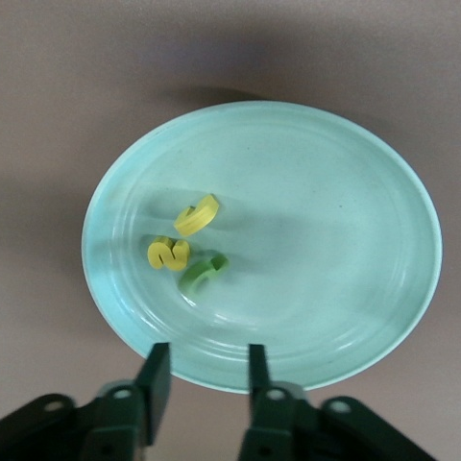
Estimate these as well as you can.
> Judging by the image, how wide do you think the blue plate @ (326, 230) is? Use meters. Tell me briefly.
The span of the blue plate @ (326, 230) from edge to edge is 0.192 m.
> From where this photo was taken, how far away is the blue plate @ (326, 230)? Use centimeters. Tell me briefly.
The depth of the blue plate @ (326, 230) is 21.7 cm.
